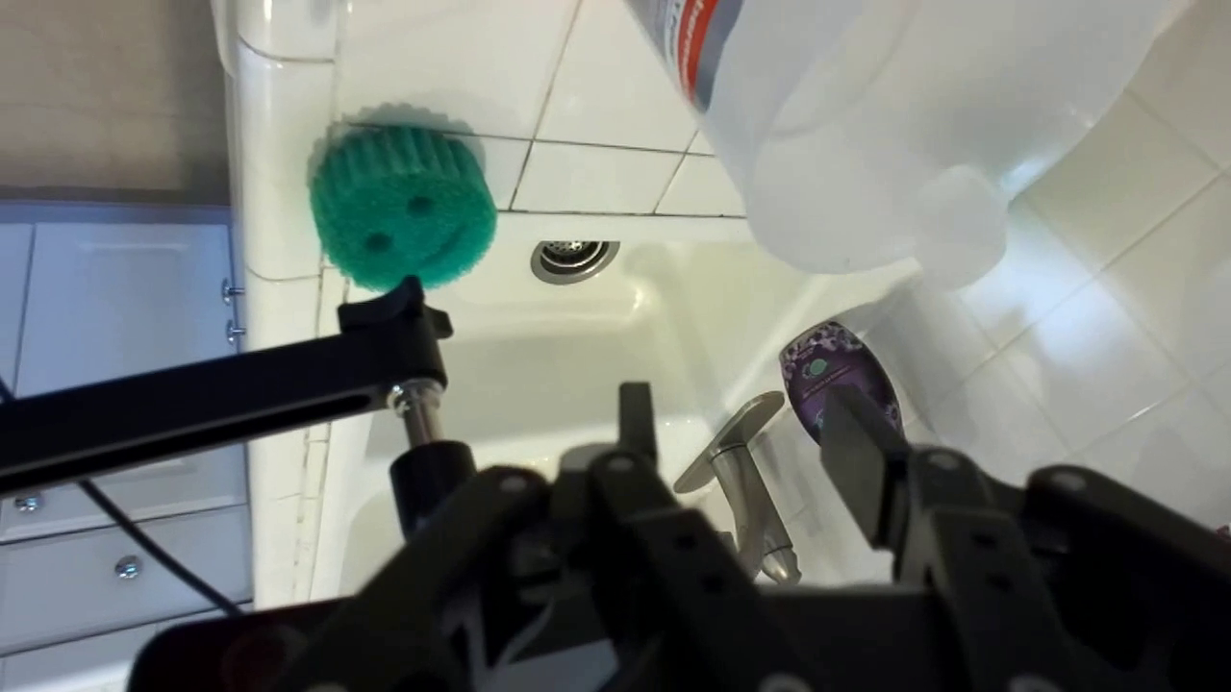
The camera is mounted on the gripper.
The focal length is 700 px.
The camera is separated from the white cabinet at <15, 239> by 51.1 inches.
